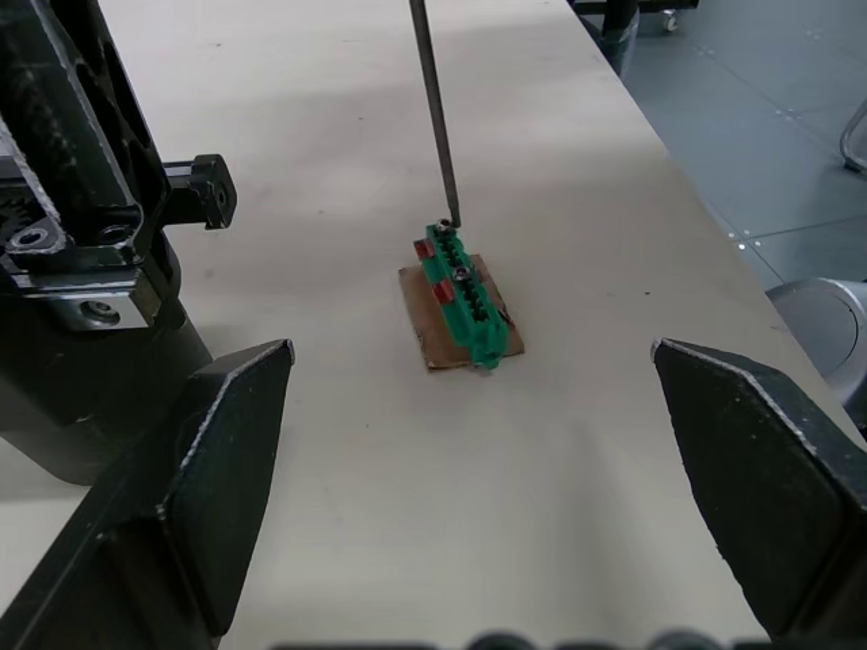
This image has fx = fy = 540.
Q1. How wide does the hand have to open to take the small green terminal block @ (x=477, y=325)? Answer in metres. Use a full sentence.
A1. Measured across, the small green terminal block @ (x=477, y=325) comes to 0.013 m.

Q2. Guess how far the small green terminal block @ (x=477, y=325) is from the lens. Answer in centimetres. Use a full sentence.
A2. The small green terminal block @ (x=477, y=325) sits 14.3 cm from the camera.

